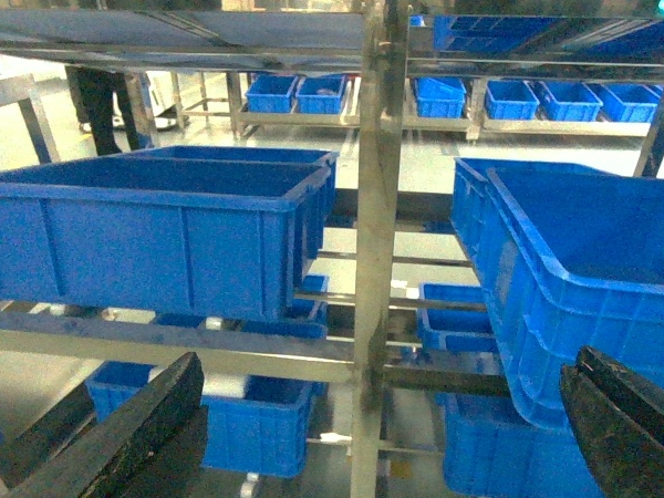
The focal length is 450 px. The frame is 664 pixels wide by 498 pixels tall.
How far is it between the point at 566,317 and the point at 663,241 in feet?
1.588

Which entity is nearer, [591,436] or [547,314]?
[591,436]

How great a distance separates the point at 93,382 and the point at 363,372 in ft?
1.917

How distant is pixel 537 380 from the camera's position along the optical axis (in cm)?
41.5

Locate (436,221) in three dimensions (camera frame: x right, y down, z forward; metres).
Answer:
(0.265, -0.068, 1.128)

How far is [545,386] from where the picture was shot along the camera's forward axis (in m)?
0.405

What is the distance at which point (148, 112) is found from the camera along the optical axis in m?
1.161

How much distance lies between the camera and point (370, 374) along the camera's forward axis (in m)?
0.542

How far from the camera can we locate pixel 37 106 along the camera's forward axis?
1166 mm

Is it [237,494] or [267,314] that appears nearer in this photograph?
[267,314]

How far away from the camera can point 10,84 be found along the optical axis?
1101 millimetres

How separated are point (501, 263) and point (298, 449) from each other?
20.69 inches

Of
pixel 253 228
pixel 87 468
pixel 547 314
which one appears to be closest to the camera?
pixel 87 468

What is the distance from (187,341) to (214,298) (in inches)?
2.53

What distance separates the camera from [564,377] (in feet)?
0.336

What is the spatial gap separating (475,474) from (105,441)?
0.859 m

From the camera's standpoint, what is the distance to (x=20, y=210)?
598mm

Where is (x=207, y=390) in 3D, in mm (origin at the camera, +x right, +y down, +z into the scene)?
(-226, 258, 821)

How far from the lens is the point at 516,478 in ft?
2.552

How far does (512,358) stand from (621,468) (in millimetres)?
415

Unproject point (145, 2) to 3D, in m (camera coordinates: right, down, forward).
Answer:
(-0.159, -0.211, 0.392)

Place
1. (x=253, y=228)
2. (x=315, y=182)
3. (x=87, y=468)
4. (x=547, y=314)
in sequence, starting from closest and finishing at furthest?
(x=87, y=468), (x=547, y=314), (x=253, y=228), (x=315, y=182)

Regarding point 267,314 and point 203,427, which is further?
point 267,314
